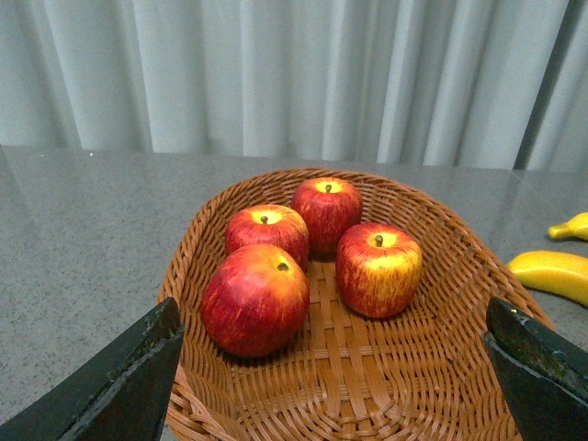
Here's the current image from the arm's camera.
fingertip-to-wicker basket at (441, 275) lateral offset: 11.9 centimeters to the right
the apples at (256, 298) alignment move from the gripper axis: 3.1 centimeters to the left, 7.9 centimeters down
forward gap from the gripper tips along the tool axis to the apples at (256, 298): 9.2 centimeters
